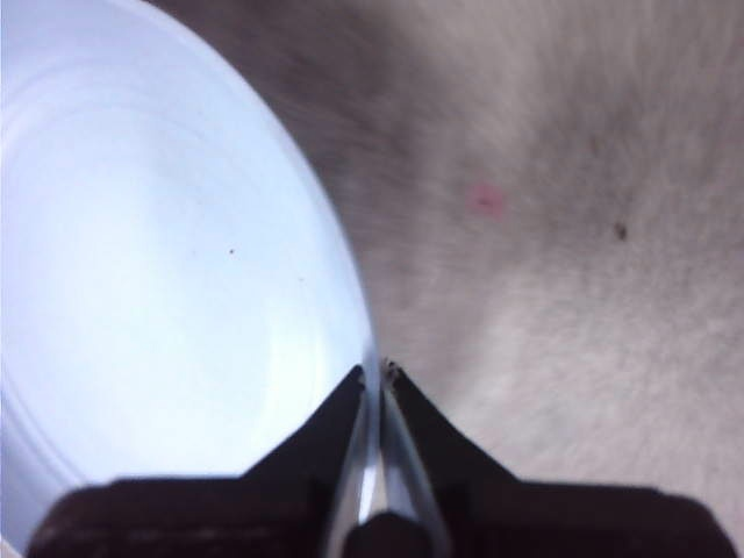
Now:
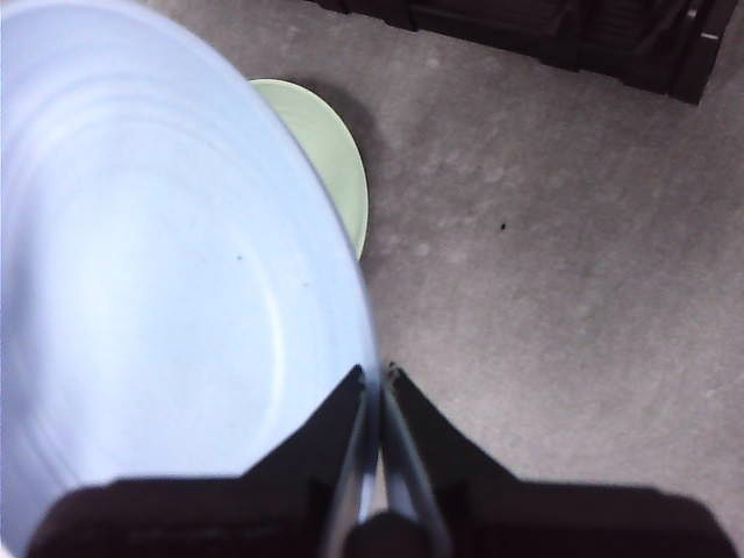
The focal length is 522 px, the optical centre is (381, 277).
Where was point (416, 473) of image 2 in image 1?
on the gripper
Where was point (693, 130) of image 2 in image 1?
out of view
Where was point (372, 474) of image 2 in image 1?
moved
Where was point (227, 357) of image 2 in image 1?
out of view
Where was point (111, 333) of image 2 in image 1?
out of view
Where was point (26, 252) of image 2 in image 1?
out of view
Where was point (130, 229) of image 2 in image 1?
out of view
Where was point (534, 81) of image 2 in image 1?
out of view
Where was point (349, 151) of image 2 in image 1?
out of view
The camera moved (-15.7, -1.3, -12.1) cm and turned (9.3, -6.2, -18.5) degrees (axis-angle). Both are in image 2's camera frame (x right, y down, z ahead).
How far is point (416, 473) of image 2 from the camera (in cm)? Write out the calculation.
Same point in image 1: it moves with the camera, so can't triangulate
Depth: about 8.3 cm
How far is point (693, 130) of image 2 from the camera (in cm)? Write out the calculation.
Same point in image 1: out of view, so can't triangulate
Depth: about 29.2 cm
